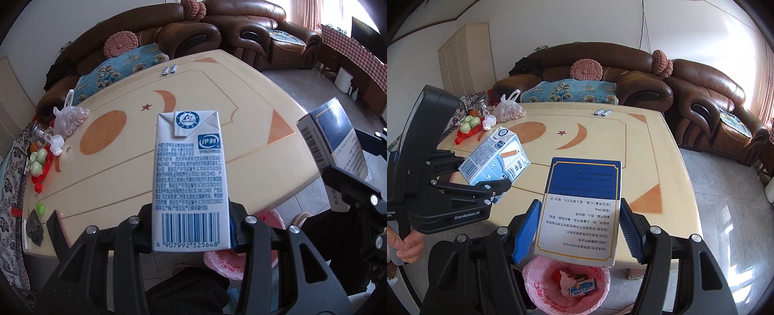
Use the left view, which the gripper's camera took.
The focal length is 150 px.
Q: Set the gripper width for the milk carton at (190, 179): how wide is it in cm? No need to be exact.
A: About 4 cm, judging by the image.
